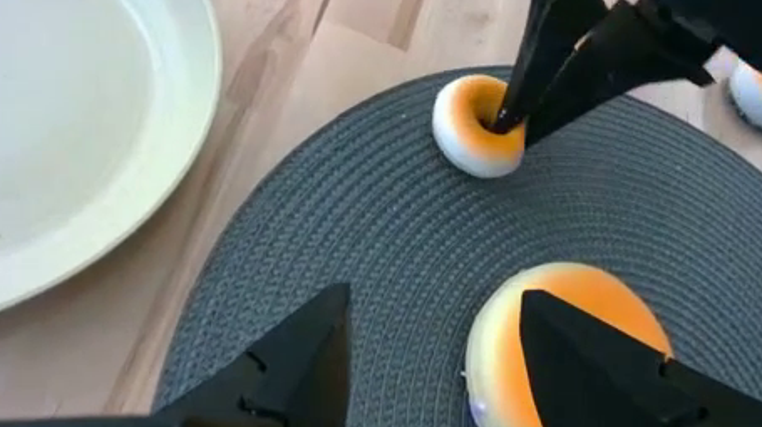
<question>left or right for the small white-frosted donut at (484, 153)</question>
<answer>right</answer>
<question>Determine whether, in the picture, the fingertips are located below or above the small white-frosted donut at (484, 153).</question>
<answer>below</answer>
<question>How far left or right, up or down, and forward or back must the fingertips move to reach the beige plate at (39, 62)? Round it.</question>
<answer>15 centimeters to the left / 4 centimeters up / 12 centimeters forward</answer>
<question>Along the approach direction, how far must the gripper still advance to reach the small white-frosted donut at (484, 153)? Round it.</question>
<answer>about 13 centimeters</answer>
